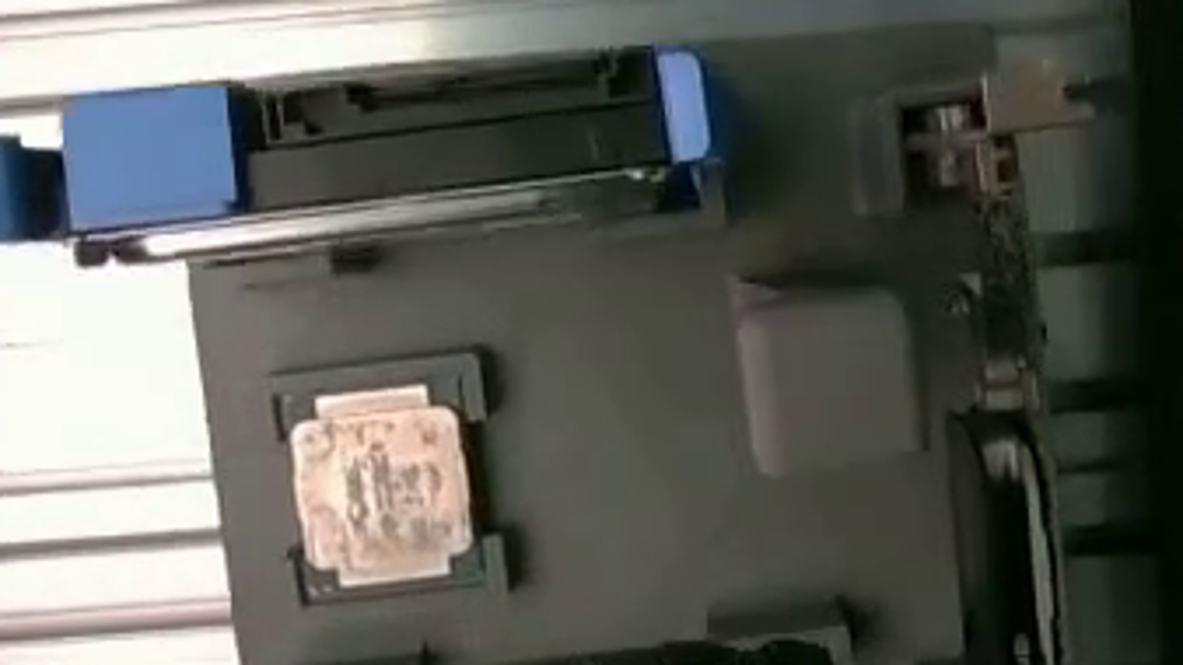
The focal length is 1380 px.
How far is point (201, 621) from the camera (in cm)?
37.1
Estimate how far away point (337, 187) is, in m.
0.214
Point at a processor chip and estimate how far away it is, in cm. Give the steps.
Pixel: (379, 467)
Endpoints: (371, 392), (390, 584)
Span in pixels = √((390 - 371)² + (584 - 392)²) = 193 px
Real span ≈ 4.9 cm
Distance = focal length × real span / span in pixels = 1380 × 4.9 / 193 = 35.0 cm
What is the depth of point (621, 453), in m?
0.361
